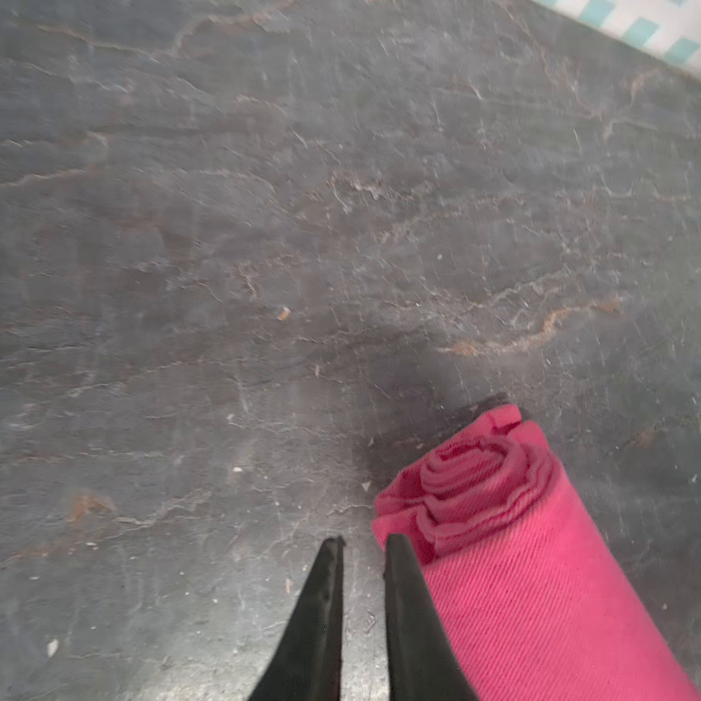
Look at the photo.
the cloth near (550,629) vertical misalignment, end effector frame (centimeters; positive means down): 7.6
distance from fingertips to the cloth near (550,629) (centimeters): 10.9
